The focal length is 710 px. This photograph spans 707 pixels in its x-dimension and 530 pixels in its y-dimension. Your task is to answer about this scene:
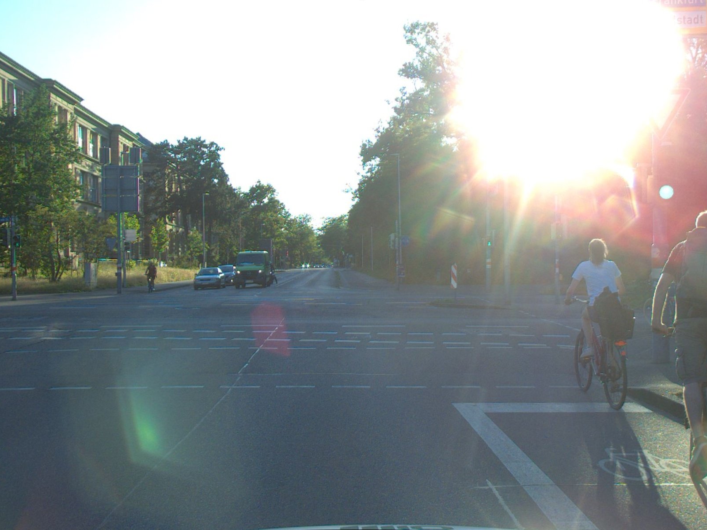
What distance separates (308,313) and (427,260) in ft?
89.6

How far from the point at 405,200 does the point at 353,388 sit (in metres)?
46.5

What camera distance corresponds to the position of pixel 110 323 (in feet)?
60.8

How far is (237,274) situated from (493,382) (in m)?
37.6

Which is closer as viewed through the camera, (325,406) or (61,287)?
(325,406)

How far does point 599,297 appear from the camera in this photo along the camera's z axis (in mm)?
7812

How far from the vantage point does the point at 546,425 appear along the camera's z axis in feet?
22.1

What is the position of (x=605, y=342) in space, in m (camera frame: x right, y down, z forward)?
(2.81, 0.82, 7.95)

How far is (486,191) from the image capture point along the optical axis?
42306mm

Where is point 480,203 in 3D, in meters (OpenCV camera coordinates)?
(7.61, -3.49, 42.69)

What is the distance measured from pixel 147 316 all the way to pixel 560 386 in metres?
14.7

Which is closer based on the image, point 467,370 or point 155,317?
point 467,370

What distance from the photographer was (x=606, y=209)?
41820 mm

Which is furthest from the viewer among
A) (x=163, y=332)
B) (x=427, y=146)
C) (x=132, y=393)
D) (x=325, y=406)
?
(x=427, y=146)

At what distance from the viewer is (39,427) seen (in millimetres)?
6733

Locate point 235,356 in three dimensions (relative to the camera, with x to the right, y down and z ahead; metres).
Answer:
(-1.95, 1.43, 11.77)

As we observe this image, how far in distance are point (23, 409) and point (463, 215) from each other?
37.1m

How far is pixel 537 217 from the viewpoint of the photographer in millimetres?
43518

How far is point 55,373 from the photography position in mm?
10063

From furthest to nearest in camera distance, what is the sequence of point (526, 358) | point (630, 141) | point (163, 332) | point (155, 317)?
point (630, 141) → point (155, 317) → point (163, 332) → point (526, 358)

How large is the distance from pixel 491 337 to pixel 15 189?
129 ft

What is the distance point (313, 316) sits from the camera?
798 inches

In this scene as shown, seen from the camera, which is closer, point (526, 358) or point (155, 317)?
point (526, 358)
